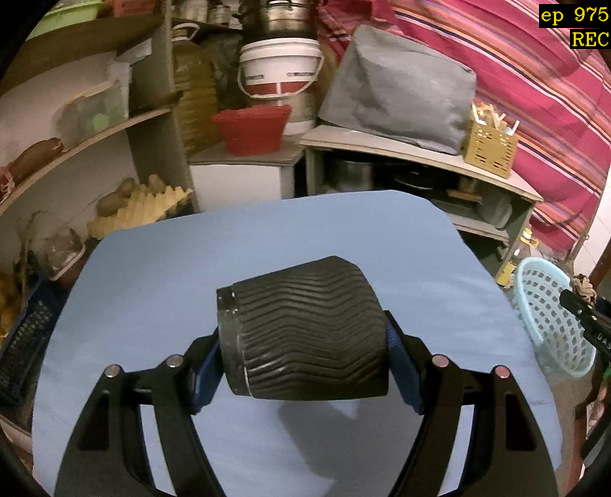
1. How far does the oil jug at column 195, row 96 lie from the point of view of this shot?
Looks like 601 mm.
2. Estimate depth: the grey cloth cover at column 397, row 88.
It's 515 mm away.
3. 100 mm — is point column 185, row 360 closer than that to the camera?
Yes
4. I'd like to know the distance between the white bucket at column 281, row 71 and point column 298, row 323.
Straight line: 820 mm.
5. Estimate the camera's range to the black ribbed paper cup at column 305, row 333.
89 mm, roughly.
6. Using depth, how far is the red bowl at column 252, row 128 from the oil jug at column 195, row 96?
It's about 312 mm.
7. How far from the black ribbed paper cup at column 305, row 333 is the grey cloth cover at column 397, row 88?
Around 702 mm.
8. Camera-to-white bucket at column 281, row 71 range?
Maybe 614 mm.
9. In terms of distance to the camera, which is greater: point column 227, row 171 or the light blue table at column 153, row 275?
The farther one is point column 227, row 171.
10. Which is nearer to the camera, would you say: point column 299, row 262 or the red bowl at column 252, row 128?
Point column 299, row 262, I think.
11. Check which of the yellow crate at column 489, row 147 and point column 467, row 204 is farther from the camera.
Point column 467, row 204 is the more distant one.
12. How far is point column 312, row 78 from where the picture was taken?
Somewhere near 667 mm.
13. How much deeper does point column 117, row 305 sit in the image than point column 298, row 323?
My estimate is 168 mm.
